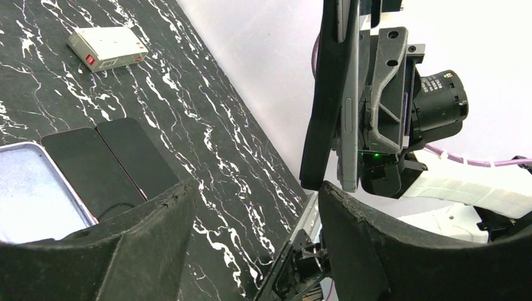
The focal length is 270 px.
<question>Determine the physical width of the white box. Roughly is fine. Answer in a sentence.</question>
<answer>A gripper closing on the white box needs an opening of about 7 cm.</answer>
<question>Next, the distance between the phone at x=349, y=94 and the case at x=91, y=164. Roughly is fine. Answer in a sentence.</question>
<answer>The distance separating the phone and the case is roughly 33 cm.</answer>
<question>How far is the case from where the picture was taken? Roughly is fine. Answer in a sentence.</question>
<answer>The case appears at a camera distance of 34 cm.</answer>
